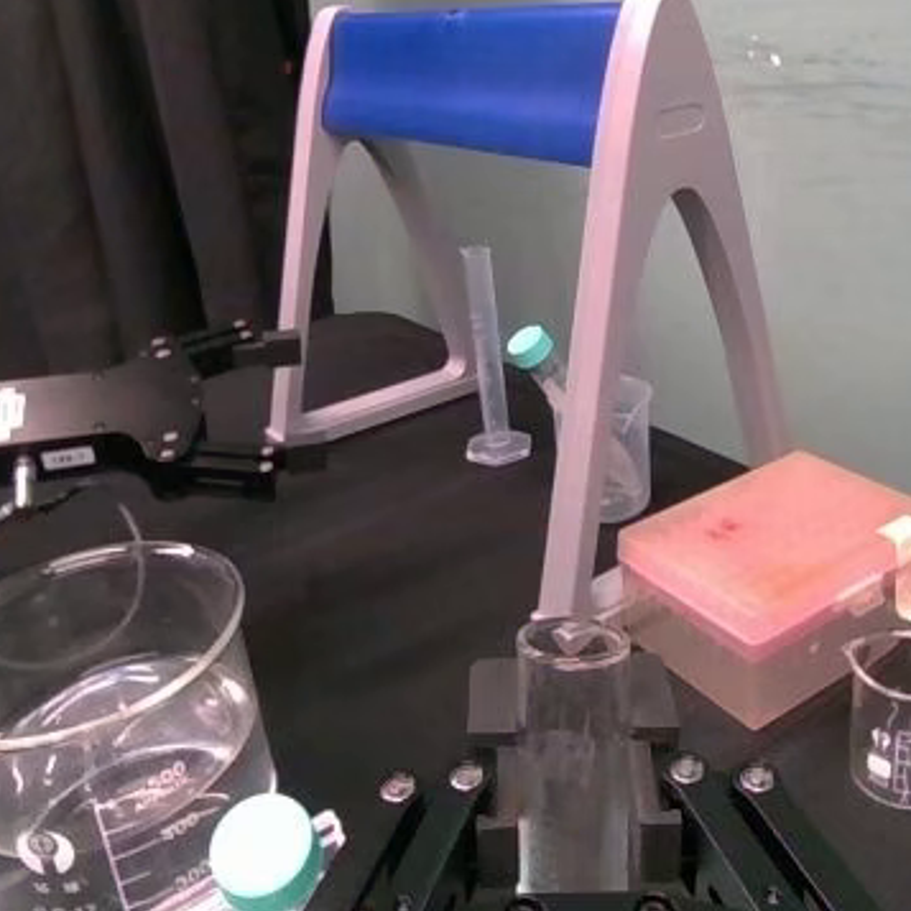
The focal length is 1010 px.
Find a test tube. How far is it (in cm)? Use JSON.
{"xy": [501, 445], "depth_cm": 63.5}
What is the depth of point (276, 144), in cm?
99.7
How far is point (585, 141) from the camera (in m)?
0.427
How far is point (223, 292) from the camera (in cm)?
101.2
